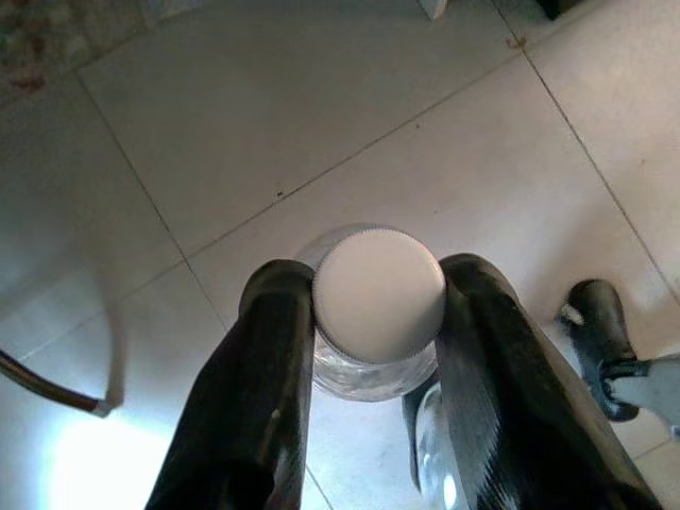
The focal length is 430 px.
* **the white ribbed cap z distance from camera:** 3 inches
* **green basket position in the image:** green basket not visible
